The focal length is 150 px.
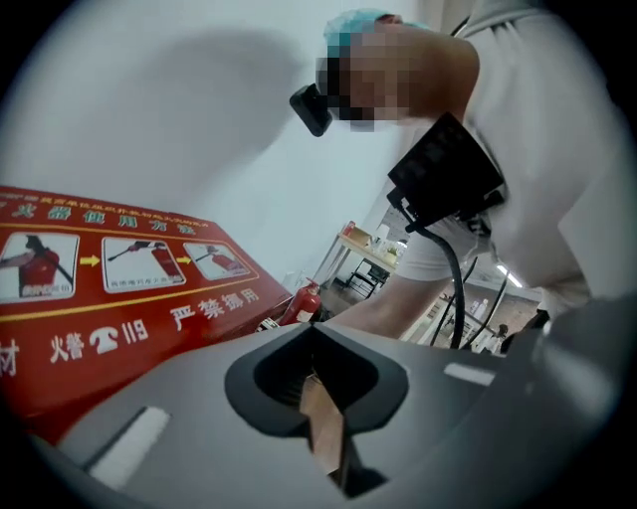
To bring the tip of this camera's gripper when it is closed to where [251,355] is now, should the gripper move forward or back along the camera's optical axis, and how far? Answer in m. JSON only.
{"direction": "back", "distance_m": 0.047}

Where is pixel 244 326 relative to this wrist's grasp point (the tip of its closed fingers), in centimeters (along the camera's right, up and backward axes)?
(-7.1, -0.9, -0.3)

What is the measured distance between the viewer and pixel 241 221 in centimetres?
31.1

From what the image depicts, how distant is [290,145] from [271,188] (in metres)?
0.110

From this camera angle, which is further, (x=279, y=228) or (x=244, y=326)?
(x=279, y=228)

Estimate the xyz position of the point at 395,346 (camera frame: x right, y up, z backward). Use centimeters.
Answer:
(4.2, -5.1, -7.0)

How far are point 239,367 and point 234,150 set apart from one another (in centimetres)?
29.5

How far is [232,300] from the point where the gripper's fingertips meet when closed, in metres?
0.090

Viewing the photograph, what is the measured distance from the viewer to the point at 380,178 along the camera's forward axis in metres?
1.402

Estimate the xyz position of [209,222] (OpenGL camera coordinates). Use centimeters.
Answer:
(-19.4, 5.5, -22.9)

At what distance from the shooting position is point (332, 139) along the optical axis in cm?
41.3

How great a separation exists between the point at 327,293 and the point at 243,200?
1.871m

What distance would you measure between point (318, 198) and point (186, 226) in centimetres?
46.8

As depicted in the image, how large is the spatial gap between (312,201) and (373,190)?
3.852 ft

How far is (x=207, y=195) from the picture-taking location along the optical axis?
0.694 feet

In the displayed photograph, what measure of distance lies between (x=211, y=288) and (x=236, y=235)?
0.754 ft

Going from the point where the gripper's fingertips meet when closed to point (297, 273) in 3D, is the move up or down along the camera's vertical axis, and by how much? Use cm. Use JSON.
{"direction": "down", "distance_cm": 6.4}

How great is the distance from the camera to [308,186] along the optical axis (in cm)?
46.2

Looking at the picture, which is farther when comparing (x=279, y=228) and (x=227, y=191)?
(x=279, y=228)

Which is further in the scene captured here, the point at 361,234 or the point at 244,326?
the point at 361,234

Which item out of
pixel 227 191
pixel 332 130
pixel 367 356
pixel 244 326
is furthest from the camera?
pixel 332 130

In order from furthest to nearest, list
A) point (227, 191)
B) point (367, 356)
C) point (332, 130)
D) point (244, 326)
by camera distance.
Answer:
1. point (332, 130)
2. point (227, 191)
3. point (244, 326)
4. point (367, 356)

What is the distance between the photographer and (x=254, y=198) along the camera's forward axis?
30.8 cm

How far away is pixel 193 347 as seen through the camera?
68mm

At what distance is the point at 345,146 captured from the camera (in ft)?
1.642

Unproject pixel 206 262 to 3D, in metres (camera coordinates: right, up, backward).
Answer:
(-0.124, -0.010, -0.143)

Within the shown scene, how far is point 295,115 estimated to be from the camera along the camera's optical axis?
0.837ft
